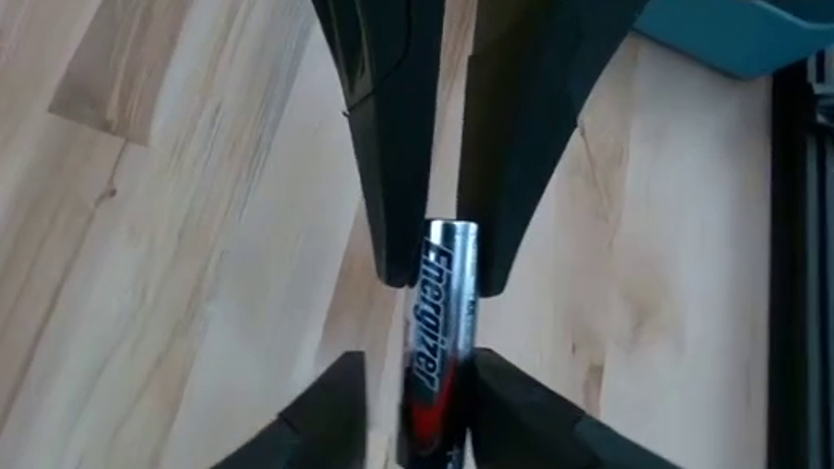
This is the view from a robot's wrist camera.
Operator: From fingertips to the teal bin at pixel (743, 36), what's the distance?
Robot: About 0.293 metres straight-line.
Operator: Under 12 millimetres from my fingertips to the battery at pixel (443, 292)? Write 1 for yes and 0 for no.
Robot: 0
